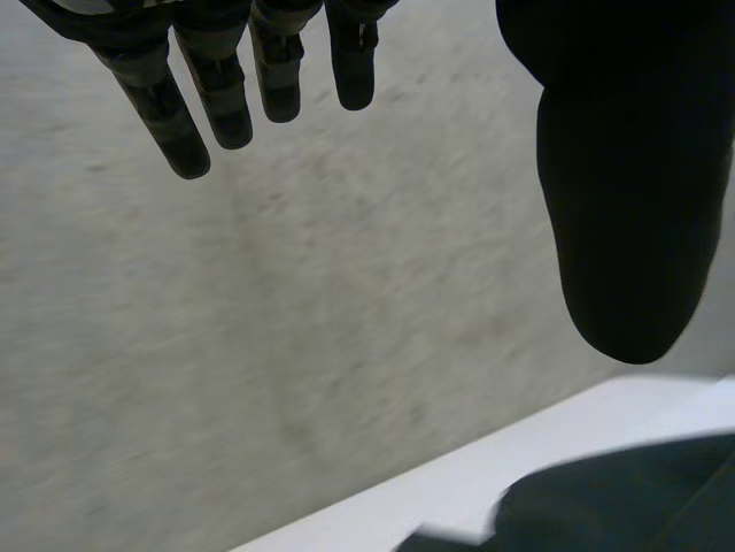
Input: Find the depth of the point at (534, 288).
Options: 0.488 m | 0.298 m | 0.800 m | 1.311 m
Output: 0.800 m
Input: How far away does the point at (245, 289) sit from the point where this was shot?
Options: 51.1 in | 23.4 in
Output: 23.4 in
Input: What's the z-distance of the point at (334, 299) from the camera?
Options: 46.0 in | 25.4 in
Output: 25.4 in
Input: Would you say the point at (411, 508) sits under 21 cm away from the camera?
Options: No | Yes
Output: No
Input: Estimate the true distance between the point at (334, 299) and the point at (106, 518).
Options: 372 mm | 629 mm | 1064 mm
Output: 372 mm
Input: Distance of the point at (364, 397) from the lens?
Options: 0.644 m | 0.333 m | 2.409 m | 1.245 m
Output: 0.644 m
